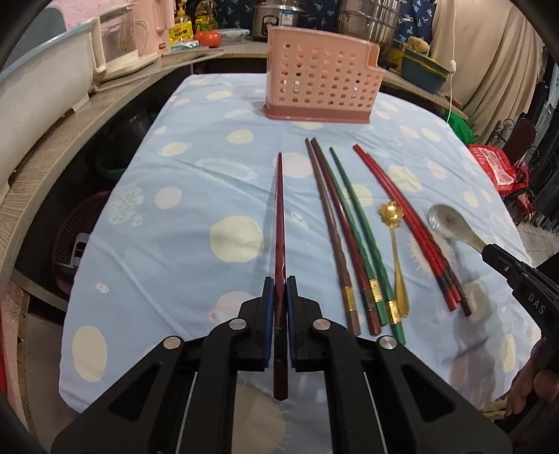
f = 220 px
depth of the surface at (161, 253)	0.163 meters
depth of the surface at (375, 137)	0.298 meters
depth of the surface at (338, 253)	0.175 meters
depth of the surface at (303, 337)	0.069 meters
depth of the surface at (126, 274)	0.148 meters
